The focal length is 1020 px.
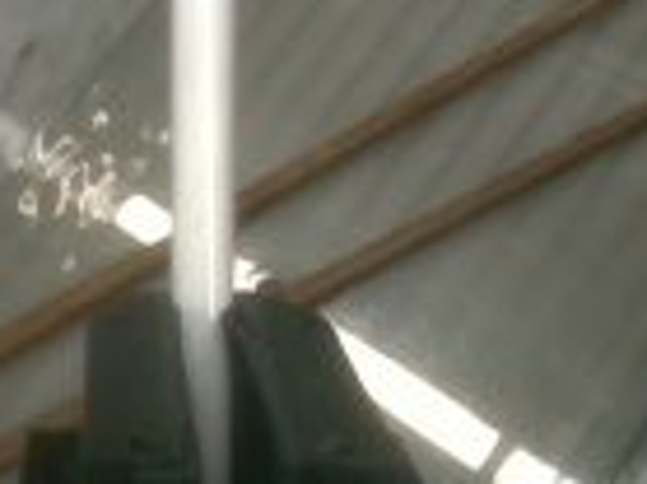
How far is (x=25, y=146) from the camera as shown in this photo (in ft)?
0.831

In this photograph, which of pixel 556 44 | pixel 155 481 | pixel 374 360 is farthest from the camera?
pixel 556 44

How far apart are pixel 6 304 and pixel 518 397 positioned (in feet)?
0.395

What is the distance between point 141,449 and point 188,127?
3.2cm

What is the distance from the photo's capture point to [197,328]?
0.311ft

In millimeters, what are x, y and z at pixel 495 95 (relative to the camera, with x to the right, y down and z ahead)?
(39, -34, 255)

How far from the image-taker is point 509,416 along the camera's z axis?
0.229 m

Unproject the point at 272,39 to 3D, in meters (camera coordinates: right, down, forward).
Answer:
(-0.014, -0.051, 0.263)

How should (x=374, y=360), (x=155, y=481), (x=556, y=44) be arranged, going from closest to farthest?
1. (x=155, y=481)
2. (x=374, y=360)
3. (x=556, y=44)

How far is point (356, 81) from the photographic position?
0.847ft

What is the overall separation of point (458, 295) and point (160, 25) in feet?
0.340

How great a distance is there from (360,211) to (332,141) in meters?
0.018

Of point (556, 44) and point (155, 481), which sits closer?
point (155, 481)

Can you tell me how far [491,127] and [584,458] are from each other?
0.258ft

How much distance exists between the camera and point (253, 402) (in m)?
0.086

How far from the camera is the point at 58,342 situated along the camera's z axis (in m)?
0.236

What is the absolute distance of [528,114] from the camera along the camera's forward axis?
25.4cm

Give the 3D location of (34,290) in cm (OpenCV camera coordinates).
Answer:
(-7.1, 1.2, 24.1)

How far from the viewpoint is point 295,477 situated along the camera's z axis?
7.5 centimetres

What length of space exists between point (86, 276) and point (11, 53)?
5.6 cm

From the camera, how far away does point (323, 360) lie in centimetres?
8.9
